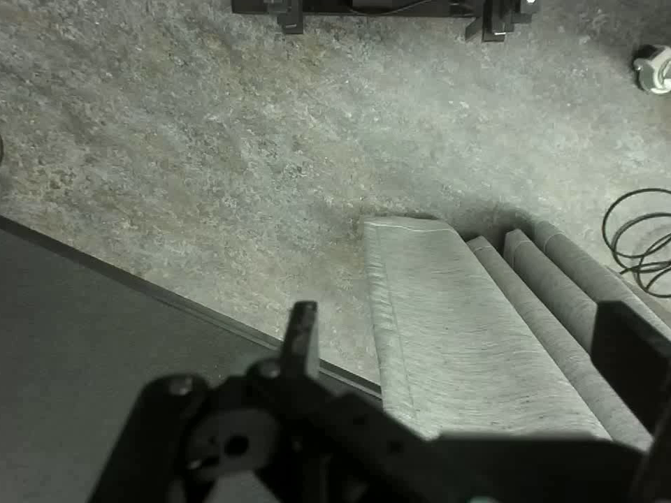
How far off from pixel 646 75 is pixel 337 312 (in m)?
0.91

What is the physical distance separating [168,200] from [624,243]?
3.760 ft

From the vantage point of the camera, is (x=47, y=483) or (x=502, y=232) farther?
(x=47, y=483)

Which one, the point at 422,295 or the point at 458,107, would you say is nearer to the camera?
the point at 422,295

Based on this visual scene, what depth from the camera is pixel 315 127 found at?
1.24m

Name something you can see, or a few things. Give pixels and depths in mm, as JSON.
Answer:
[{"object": "curtain", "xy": [485, 341], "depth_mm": 636}]

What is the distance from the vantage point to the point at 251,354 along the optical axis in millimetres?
1482

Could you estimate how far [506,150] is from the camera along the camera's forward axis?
122.2 centimetres

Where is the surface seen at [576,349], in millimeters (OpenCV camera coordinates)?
(317, 129, 662)

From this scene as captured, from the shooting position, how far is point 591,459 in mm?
89

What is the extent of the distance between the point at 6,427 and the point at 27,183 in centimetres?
77.8

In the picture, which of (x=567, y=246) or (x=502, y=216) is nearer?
(x=567, y=246)

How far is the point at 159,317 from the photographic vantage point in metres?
1.47

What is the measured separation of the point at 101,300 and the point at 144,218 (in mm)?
291

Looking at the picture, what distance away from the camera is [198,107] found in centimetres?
124.7

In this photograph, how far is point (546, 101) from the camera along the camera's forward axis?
3.838 ft

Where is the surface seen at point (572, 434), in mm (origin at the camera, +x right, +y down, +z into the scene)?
(216, 167, 461)

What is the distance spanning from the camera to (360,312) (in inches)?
54.40
